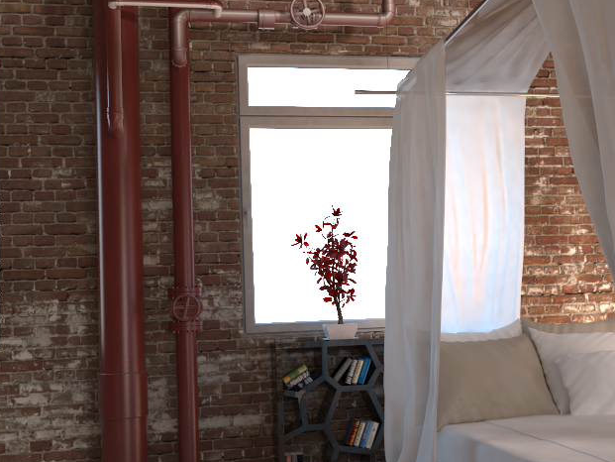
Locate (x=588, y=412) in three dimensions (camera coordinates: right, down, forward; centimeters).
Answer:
(126, 81, 382)

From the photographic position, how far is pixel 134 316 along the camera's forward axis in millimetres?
5030

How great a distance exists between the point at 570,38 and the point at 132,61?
3241 mm

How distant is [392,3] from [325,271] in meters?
1.67

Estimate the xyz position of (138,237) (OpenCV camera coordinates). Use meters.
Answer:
(-0.97, 0.04, 5.11)

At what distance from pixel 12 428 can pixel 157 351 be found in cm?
92

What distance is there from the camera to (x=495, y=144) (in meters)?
4.40

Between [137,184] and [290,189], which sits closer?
[137,184]

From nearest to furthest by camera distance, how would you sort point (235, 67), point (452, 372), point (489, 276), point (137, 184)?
point (452, 372) → point (489, 276) → point (137, 184) → point (235, 67)

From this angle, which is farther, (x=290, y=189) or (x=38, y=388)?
(x=290, y=189)

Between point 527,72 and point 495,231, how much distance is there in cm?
81

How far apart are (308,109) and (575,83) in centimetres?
328

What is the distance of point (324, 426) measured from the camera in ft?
16.8

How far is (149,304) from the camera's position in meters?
5.34

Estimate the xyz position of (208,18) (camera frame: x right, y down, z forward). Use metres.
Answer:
(-0.58, -1.23, 5.18)

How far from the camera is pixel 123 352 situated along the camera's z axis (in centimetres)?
498

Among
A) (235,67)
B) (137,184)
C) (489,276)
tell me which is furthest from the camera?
(235,67)

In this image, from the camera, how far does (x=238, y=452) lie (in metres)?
5.32

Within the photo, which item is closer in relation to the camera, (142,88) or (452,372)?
(452,372)

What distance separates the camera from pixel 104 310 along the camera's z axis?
502 cm

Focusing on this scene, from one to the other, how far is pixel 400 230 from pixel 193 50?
2169mm

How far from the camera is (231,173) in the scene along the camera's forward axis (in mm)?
5489

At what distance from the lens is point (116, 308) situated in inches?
197
